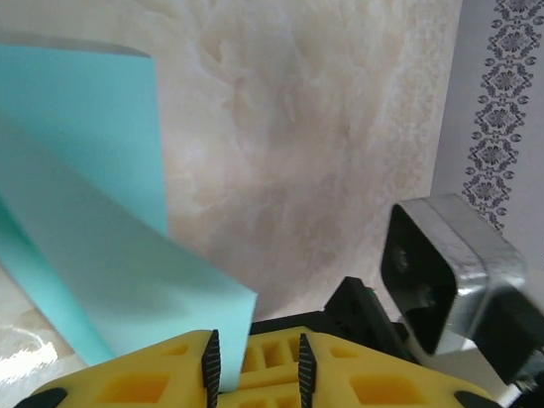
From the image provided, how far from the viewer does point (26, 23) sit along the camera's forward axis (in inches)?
3.83

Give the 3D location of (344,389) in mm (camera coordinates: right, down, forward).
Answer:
(12, 31, 65)

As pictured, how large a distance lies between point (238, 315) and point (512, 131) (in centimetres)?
66.0

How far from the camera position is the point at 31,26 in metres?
0.099

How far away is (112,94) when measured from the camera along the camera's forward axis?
0.400 feet

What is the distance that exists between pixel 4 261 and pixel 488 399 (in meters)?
0.115

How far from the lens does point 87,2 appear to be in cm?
11.0

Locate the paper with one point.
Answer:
(65, 196)

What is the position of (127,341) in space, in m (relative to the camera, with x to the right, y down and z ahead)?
(-0.046, 0.044, 0.122)

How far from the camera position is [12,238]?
0.102 meters

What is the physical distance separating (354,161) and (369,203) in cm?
6.3

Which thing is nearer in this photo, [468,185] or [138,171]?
[138,171]

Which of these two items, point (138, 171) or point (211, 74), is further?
point (211, 74)

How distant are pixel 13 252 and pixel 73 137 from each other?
3.7 centimetres

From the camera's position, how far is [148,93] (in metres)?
0.134

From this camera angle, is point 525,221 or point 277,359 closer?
point 277,359

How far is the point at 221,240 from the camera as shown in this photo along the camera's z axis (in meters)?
0.183

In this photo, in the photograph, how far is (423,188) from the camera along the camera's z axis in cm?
57.3
